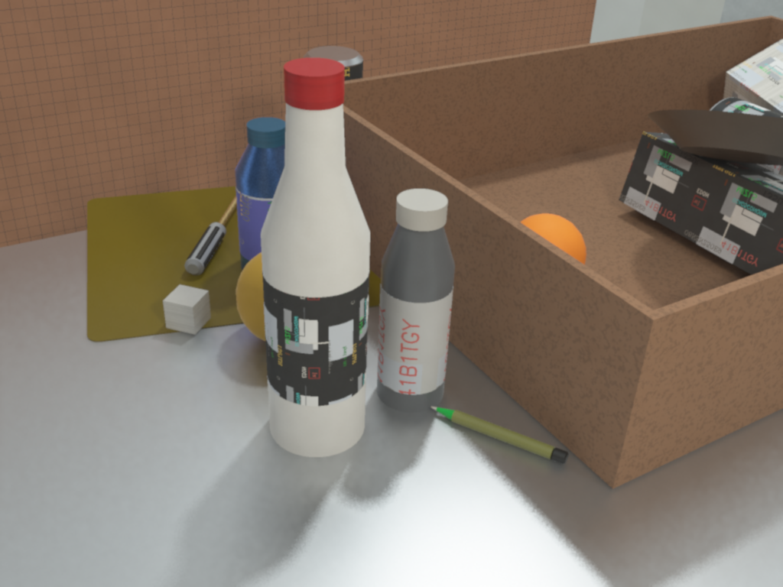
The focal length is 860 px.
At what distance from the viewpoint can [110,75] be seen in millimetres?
1018

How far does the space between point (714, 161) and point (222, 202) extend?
0.439m

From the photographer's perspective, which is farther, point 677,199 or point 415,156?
point 677,199

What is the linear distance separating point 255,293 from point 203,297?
6.4 cm

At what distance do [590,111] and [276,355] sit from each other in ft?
1.812

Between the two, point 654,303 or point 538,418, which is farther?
point 654,303

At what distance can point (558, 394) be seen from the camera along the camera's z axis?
1.747 feet

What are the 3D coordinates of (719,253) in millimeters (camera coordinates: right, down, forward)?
(273, -33, 719)

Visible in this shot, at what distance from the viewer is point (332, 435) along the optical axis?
0.518 metres

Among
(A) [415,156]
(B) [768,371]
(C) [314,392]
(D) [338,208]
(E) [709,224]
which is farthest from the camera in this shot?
(E) [709,224]

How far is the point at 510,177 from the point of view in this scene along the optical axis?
87.3cm

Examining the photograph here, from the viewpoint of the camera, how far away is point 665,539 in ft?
1.573

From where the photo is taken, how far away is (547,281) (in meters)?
0.514

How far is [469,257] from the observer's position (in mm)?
580

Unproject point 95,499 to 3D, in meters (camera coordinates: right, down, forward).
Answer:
(-0.167, 0.116, 0.488)

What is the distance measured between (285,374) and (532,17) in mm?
959

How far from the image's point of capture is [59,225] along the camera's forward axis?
3.526ft
